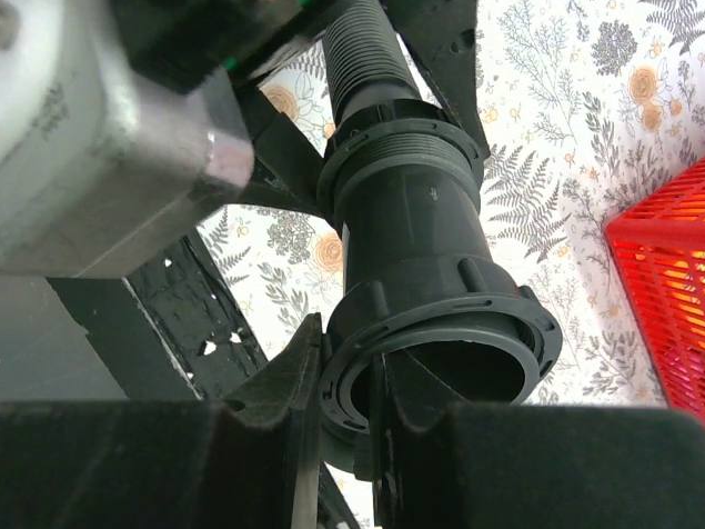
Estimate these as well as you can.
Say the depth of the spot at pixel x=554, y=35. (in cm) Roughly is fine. 47 cm.
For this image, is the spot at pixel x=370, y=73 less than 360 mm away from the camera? Yes.
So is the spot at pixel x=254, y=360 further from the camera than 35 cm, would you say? Yes.
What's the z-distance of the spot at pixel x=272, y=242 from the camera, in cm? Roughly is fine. 42 cm.
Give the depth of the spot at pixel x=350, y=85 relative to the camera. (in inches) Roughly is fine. 8 in.
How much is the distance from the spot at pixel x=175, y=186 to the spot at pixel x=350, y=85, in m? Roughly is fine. 0.15 m.
